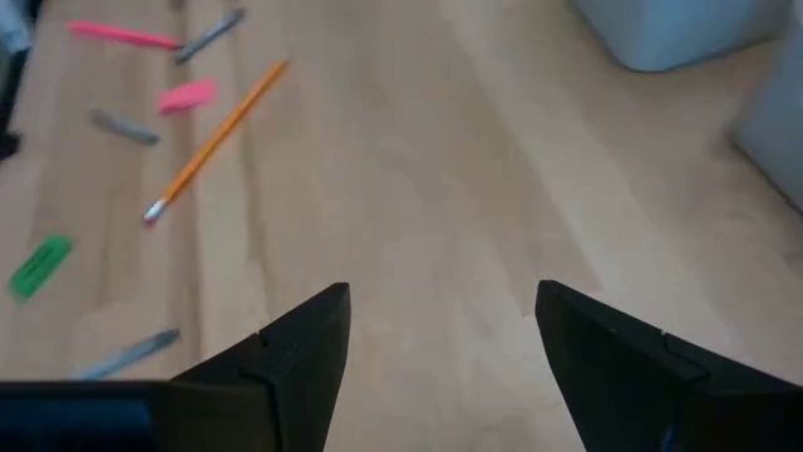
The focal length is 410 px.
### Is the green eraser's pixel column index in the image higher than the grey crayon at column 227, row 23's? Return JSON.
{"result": "no"}

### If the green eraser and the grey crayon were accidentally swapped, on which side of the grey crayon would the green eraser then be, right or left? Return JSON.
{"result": "right"}

